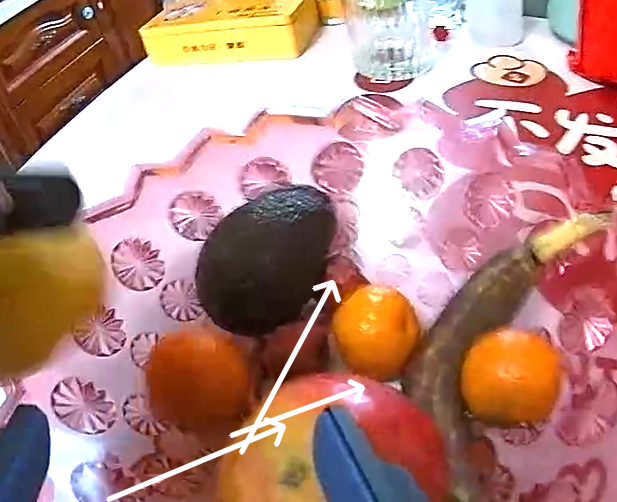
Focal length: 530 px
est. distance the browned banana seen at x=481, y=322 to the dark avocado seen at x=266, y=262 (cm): 10
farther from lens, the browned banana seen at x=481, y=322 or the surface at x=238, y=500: browned banana seen at x=481, y=322
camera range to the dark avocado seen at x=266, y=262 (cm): 23
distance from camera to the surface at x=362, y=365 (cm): 22
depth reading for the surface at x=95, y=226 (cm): 25
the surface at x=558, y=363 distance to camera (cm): 18
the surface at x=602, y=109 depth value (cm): 39
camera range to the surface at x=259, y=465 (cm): 14
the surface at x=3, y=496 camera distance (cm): 7
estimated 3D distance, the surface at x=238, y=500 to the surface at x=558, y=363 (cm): 12
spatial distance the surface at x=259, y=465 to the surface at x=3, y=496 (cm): 8
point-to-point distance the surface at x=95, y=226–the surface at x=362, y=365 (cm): 15
